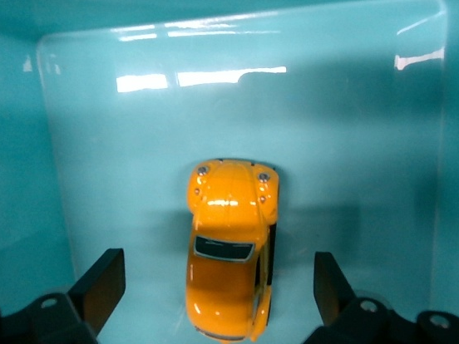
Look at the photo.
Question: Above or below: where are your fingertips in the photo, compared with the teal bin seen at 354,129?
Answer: In the photo, the fingertips are below the teal bin seen at 354,129.

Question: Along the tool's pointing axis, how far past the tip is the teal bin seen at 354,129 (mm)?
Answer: About 10 millimetres.

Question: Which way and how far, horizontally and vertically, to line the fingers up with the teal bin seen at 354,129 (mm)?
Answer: Slide 70 millimetres to the right and 72 millimetres up.

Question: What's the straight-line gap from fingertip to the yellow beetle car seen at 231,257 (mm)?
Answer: Close to 15 millimetres.

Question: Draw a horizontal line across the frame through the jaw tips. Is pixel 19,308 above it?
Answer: No.

